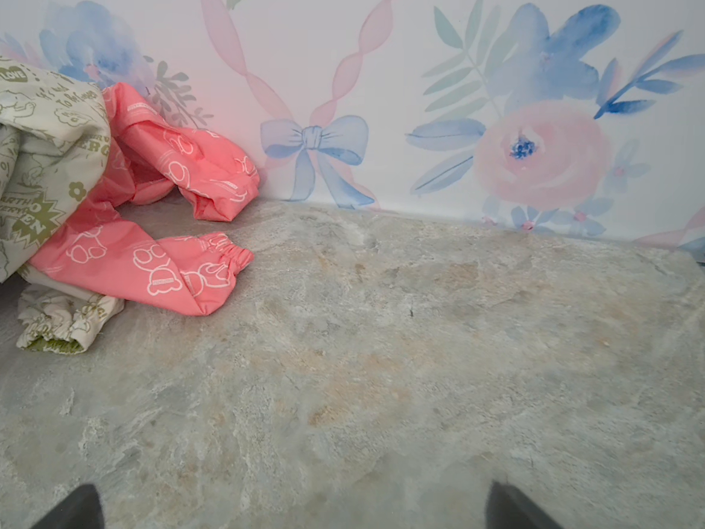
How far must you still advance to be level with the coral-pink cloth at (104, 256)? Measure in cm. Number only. 29.9
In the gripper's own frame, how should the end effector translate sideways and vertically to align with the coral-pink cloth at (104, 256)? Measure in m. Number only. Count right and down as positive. -0.182, 0.074
